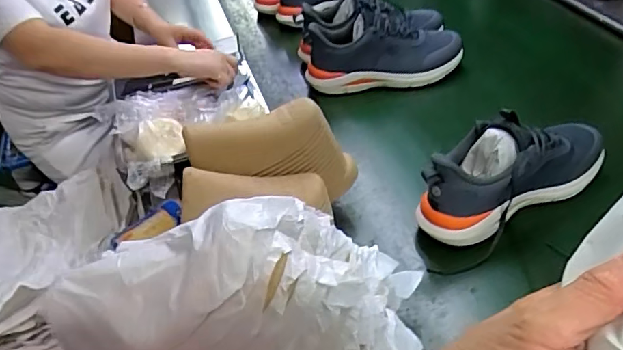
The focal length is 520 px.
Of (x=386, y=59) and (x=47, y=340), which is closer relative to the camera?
(x=47, y=340)

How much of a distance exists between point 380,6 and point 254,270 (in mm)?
819

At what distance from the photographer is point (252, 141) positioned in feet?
2.204

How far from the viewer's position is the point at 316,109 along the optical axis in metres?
0.689

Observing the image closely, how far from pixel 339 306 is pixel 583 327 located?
237mm

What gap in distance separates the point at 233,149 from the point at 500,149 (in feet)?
1.162

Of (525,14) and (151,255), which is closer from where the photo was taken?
(151,255)

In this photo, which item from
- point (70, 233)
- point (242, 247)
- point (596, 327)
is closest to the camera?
point (596, 327)

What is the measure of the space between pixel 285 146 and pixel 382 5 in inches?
21.63

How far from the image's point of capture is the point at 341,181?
74.8 cm

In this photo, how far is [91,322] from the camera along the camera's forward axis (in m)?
0.436

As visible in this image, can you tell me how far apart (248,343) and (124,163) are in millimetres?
510

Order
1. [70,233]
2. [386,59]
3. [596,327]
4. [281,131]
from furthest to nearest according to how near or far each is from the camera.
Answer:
1. [386,59]
2. [70,233]
3. [281,131]
4. [596,327]

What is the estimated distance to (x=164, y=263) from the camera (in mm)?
423

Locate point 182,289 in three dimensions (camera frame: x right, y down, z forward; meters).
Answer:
(-0.098, 0.087, 0.396)

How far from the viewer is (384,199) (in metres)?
0.818

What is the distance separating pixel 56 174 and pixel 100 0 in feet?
1.288

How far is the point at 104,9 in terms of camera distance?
3.632 feet

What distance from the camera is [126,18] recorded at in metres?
1.151

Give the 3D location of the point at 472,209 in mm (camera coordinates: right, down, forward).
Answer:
(216, 46, 697)

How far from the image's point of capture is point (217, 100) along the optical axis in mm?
893

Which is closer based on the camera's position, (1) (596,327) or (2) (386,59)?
(1) (596,327)

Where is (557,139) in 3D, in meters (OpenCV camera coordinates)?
(0.352, -0.051, 0.741)
